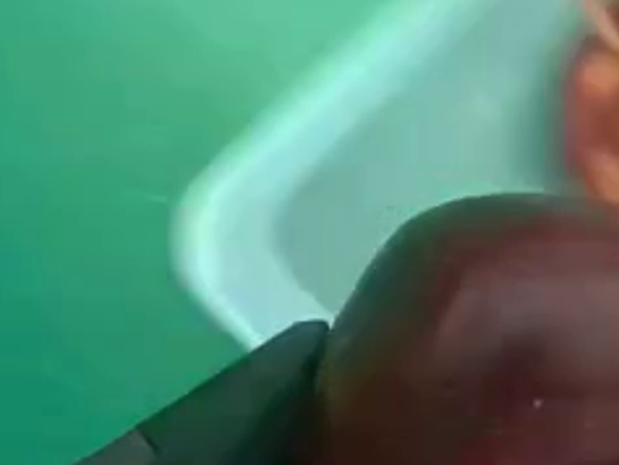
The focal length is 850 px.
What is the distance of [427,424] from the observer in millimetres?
83

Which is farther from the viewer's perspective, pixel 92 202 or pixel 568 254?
pixel 92 202

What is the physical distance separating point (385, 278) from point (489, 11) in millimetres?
166

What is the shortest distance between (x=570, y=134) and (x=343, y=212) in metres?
0.076

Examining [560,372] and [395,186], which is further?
[395,186]

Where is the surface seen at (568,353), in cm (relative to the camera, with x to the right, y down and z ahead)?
(2.5, 1.2, 8.1)

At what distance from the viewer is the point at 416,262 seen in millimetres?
94

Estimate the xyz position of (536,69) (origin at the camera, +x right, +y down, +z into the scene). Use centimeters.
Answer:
(6.6, -4.8, 24.1)

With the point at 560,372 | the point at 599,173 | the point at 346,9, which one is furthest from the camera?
the point at 346,9

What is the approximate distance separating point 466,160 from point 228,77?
71 mm

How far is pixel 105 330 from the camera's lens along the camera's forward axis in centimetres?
25.2

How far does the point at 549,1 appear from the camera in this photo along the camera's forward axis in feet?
0.786

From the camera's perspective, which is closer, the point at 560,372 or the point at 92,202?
the point at 560,372

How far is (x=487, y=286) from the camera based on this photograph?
0.283ft

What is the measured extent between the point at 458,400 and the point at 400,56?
17.5 cm

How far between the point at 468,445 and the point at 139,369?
182 mm

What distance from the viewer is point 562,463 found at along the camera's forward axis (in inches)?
3.10

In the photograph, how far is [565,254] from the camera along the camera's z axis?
0.087 metres

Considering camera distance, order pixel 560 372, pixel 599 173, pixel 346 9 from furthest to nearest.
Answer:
pixel 346 9, pixel 599 173, pixel 560 372

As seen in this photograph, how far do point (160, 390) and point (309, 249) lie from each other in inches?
2.23

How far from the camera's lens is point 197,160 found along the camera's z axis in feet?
0.817

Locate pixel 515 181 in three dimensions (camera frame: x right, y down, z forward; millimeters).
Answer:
(60, -15, 242)

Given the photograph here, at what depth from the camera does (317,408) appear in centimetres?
9.3
